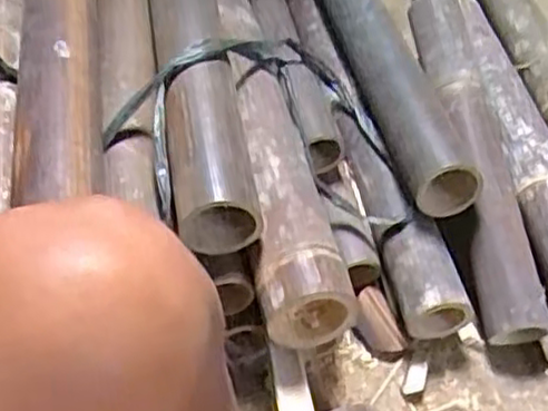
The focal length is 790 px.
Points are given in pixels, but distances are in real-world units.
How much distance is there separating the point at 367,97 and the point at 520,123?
0.184 m

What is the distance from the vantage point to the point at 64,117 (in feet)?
2.687

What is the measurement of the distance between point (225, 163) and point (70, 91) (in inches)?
7.79

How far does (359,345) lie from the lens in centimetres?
82.7

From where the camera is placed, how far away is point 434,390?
0.799 meters

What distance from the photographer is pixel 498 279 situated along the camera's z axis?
82.1 centimetres

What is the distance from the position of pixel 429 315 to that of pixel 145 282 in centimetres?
51.9

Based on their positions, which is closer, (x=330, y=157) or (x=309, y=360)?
(x=309, y=360)

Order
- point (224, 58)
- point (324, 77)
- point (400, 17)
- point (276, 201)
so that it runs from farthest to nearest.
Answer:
point (400, 17), point (324, 77), point (224, 58), point (276, 201)

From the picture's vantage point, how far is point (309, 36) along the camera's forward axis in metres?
1.081

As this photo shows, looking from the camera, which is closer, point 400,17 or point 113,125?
point 113,125

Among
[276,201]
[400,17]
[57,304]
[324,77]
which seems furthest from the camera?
[400,17]

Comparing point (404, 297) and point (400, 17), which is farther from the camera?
point (400, 17)

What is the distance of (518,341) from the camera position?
0.823m

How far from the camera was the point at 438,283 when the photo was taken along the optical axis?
2.586 feet

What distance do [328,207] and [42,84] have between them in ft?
1.078

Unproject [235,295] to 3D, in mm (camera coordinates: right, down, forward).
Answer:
(-36, 83, 746)

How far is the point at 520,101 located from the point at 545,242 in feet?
0.621

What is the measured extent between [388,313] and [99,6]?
491 mm

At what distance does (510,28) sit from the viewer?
1.072 meters

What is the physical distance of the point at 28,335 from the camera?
0.287m

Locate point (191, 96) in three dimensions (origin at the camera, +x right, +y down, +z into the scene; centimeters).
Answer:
(-8.2, -10.8, 77.6)

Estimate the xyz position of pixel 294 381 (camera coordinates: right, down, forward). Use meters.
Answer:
(0.019, 0.164, 0.760)
